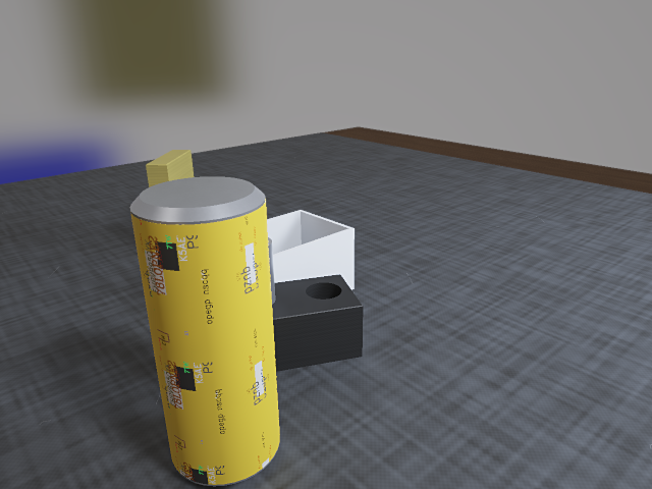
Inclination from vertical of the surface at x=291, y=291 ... 90 degrees
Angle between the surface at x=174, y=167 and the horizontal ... 89 degrees
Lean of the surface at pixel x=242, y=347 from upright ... 0 degrees
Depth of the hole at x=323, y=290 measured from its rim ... 0.012 metres
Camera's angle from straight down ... 68 degrees
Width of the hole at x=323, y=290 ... 0.024 metres
